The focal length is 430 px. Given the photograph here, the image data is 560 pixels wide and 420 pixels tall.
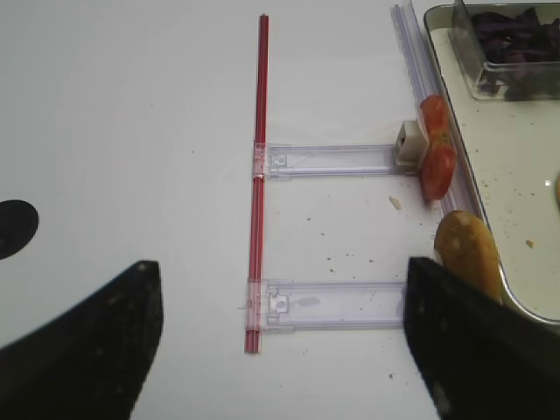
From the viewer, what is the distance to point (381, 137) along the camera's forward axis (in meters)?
0.42

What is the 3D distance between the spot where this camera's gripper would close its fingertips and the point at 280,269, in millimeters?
229

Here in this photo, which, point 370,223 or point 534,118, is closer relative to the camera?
point 370,223

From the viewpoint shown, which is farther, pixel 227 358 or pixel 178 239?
pixel 178 239

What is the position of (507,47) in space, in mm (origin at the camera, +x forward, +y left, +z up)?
(451, -236, 149)

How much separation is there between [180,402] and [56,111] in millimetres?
322

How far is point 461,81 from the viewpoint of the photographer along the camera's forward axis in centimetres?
45.9

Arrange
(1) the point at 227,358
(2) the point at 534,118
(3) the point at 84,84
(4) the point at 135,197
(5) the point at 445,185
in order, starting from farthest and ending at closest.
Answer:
(3) the point at 84,84
(2) the point at 534,118
(4) the point at 135,197
(5) the point at 445,185
(1) the point at 227,358

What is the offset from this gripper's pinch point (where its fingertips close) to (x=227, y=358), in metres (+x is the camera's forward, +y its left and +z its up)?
(0.191, 0.040, -0.094)

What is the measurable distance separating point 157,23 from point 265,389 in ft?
1.43

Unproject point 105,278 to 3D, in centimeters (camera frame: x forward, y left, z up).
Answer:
(34.8, 14.2, -7.1)

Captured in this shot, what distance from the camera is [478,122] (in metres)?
0.43

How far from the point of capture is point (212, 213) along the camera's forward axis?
37.8 cm

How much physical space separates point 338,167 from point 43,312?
0.894ft

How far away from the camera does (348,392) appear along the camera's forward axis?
0.30 m

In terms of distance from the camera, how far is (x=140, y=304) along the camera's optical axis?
0.10 metres

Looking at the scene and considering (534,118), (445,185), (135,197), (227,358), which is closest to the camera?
(227,358)

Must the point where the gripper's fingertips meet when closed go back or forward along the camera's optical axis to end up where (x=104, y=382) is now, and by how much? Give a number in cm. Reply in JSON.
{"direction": "back", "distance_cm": 3.5}

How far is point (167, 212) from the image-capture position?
380 mm

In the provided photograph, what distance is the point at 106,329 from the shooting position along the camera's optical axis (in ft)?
0.28

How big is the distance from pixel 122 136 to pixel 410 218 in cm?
28.7

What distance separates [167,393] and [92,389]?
9.75 inches

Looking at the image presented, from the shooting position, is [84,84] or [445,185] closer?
[445,185]

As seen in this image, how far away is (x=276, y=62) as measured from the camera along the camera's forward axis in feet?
1.58

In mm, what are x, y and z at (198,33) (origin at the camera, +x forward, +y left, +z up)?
(515, 99, 187)

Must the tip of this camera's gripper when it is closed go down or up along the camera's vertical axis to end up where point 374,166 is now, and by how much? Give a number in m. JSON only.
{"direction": "up", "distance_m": 0.050}

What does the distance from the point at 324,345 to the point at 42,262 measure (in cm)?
23.9
